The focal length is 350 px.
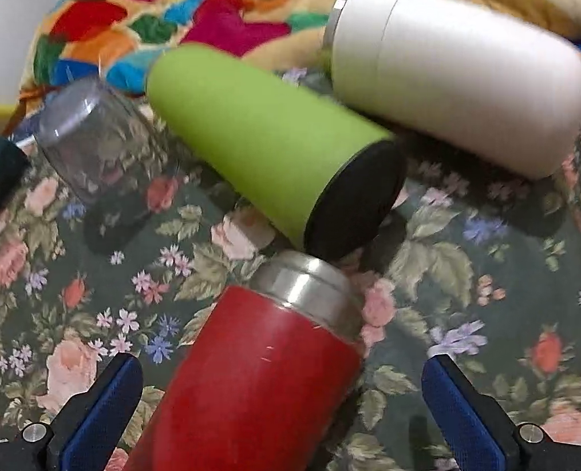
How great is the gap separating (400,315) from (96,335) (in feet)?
0.568

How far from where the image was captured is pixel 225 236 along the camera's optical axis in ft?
0.653

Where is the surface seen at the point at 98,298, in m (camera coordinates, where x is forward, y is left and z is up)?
(0.198, 0.121, -0.038)

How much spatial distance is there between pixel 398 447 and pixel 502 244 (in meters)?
0.115

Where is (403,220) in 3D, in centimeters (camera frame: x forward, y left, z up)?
(18.2, -6.0, 0.9)

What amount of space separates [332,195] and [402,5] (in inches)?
4.48

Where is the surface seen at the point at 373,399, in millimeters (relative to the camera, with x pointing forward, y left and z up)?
(143, -38, -73)

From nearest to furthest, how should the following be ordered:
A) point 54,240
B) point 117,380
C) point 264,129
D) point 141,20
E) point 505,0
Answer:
point 117,380 < point 264,129 < point 54,240 < point 505,0 < point 141,20

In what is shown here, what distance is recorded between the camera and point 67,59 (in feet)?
1.668

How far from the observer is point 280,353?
11.0cm

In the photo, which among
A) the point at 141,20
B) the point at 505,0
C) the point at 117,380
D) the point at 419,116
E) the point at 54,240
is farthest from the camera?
the point at 141,20

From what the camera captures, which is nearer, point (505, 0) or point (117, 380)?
point (117, 380)

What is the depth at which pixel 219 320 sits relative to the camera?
0.123 m

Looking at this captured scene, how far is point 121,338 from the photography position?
0.595 feet

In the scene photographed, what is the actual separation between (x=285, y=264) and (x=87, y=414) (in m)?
0.084

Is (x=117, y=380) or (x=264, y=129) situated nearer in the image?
(x=117, y=380)

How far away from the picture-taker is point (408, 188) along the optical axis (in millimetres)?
191

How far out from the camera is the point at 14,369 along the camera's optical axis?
0.185 meters

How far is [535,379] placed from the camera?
0.425 ft

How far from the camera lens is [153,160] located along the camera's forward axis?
0.690 ft

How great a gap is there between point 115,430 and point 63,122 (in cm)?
16.3

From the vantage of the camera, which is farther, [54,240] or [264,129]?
[54,240]

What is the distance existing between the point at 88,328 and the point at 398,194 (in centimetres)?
19.5
